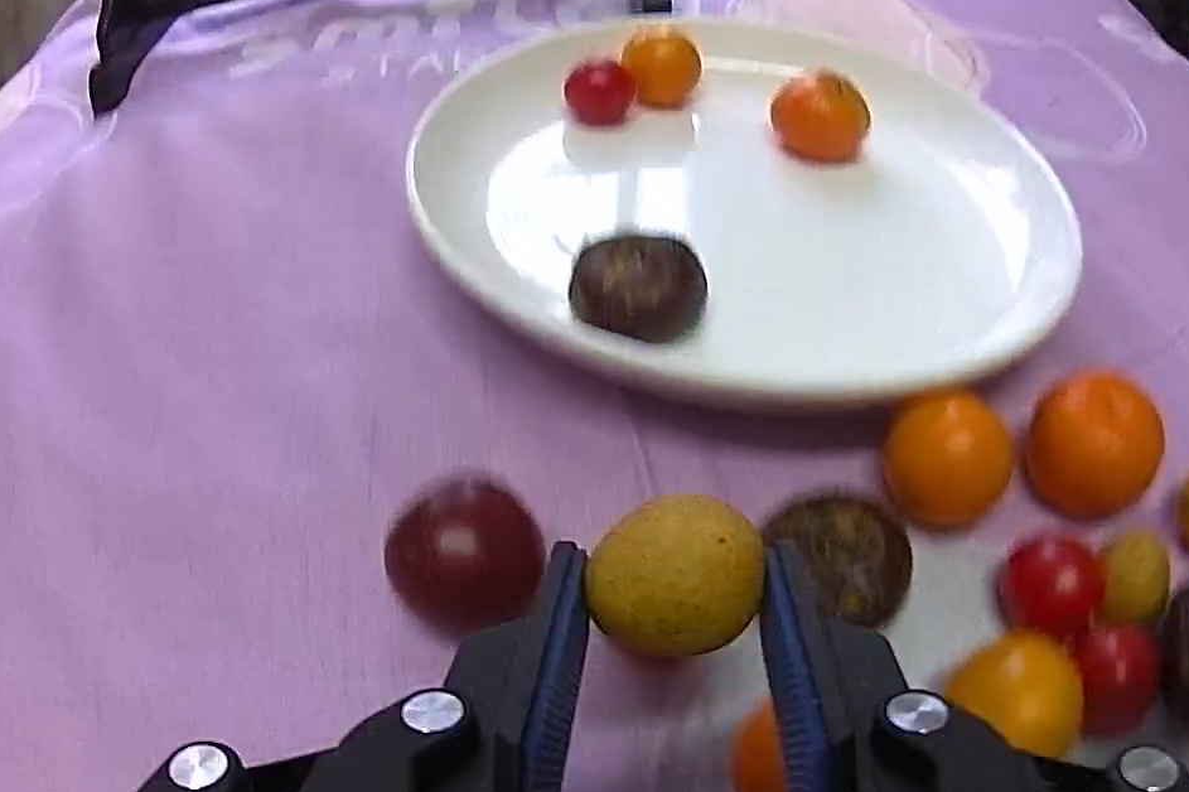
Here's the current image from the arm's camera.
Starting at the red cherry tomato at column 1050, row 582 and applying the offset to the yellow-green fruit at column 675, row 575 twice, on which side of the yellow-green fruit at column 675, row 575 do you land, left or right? left
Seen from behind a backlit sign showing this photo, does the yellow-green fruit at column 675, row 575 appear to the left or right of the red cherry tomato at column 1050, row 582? right
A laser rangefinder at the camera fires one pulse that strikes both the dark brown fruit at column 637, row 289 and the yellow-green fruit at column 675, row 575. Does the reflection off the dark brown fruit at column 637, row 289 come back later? yes
